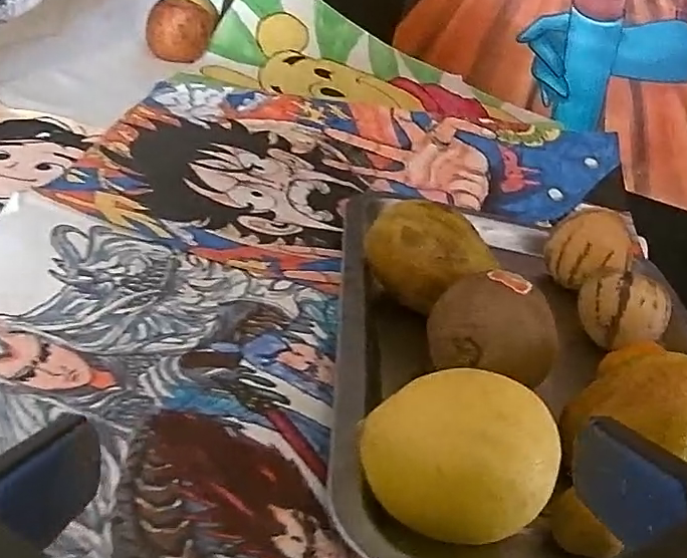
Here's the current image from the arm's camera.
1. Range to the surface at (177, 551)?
18.7 centimetres
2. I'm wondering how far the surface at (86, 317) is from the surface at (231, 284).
7.7 centimetres
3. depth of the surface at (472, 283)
30.3 centimetres
